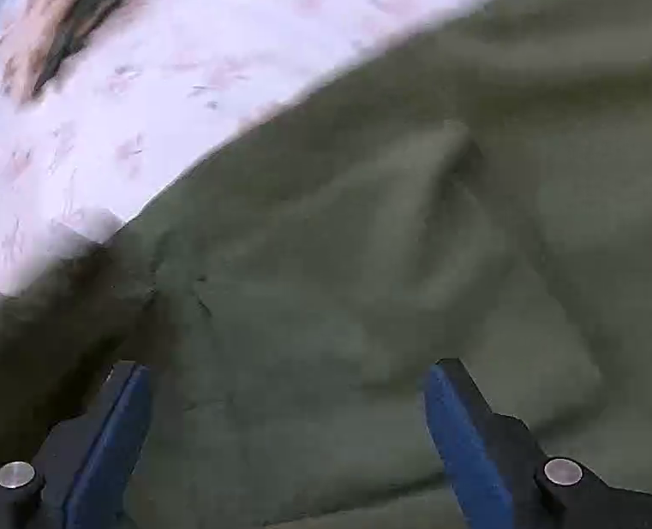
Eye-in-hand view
between the surface at (380,378) and the surface at (601,402) which is further from camera Answer: The surface at (380,378).
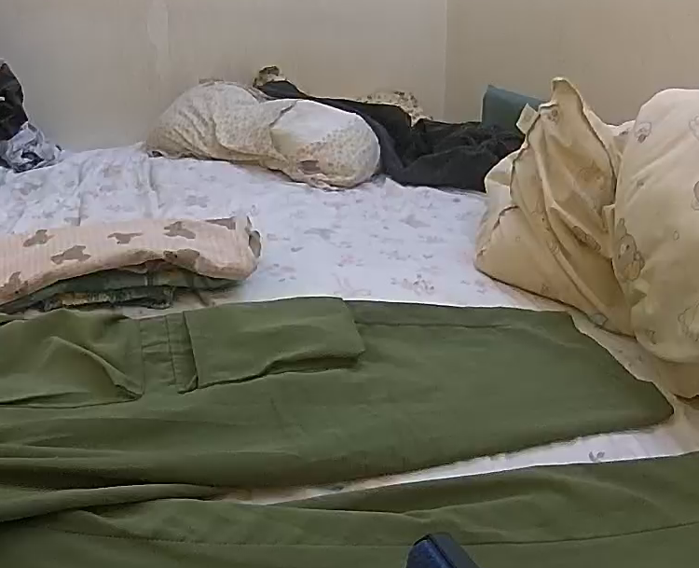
between the surface at (86,201) and the surface at (577,222) which is further from camera Answer: The surface at (86,201).
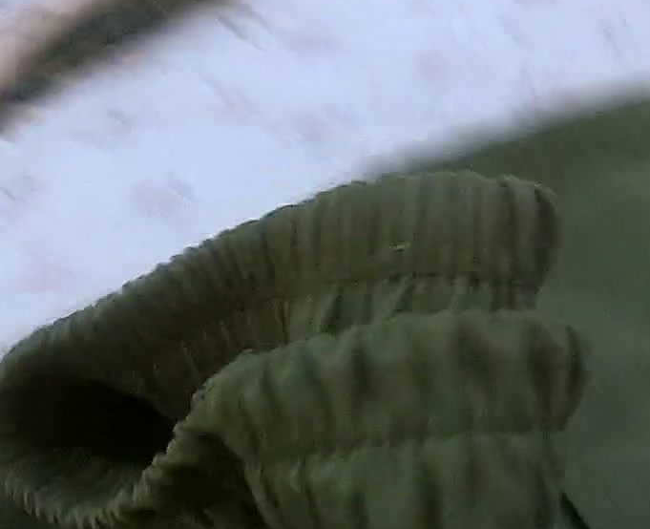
between the surface at (44,83) and the surface at (460,354) which is further from camera Answer: The surface at (44,83).
